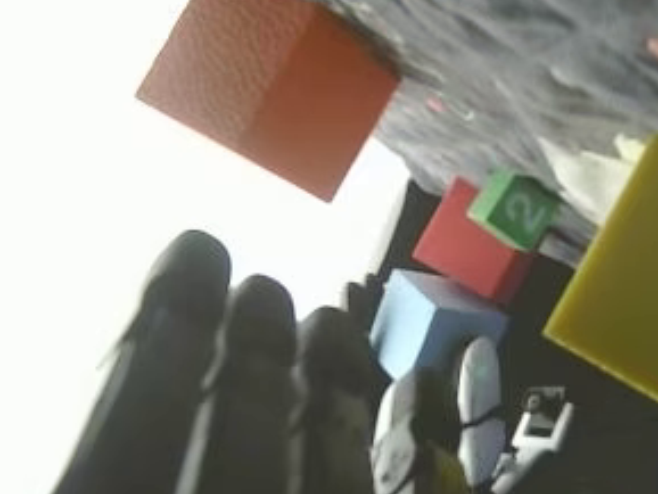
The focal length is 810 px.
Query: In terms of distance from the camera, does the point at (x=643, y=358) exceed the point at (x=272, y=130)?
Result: no
